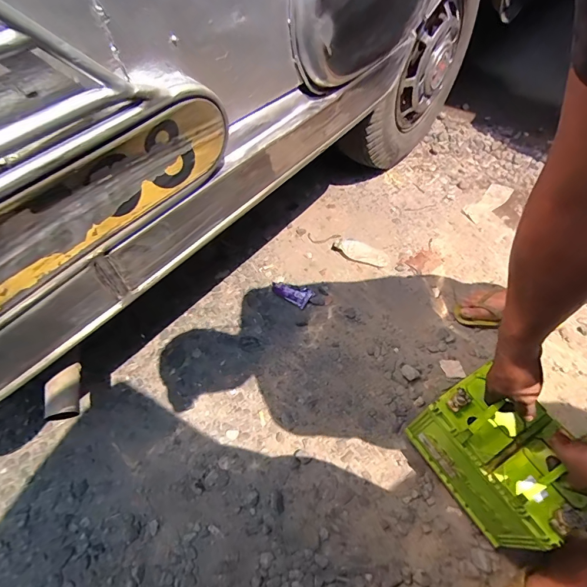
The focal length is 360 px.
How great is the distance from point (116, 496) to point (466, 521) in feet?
2.403

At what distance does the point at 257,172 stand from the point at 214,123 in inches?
6.65

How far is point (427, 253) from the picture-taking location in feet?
3.903

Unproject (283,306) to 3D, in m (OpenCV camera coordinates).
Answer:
(-0.031, 0.038, 1.081)

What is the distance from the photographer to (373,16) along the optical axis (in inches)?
29.28

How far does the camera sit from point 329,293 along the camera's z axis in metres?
1.102

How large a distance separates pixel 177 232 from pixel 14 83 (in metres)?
0.294

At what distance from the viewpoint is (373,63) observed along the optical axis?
0.833 meters

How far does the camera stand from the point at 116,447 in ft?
2.771

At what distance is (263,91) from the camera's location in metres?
0.654

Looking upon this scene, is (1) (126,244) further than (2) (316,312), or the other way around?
(2) (316,312)

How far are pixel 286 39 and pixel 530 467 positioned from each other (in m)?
0.814

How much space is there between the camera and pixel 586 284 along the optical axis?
38.1cm

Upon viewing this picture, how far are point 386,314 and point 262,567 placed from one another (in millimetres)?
669

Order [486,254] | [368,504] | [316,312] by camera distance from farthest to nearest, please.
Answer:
1. [486,254]
2. [316,312]
3. [368,504]

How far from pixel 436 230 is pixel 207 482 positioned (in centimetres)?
103.8

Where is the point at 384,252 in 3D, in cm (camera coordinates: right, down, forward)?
(29.9, -13.5, 119.5)

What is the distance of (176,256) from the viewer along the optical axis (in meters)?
0.659

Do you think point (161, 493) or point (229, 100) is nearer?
point (229, 100)

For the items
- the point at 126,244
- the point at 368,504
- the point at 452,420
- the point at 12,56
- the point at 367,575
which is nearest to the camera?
the point at 12,56

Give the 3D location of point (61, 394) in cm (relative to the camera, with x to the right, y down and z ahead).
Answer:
(-40.1, 17.4, 62.7)

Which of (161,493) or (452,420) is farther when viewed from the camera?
(161,493)

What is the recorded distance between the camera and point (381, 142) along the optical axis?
4.044 ft
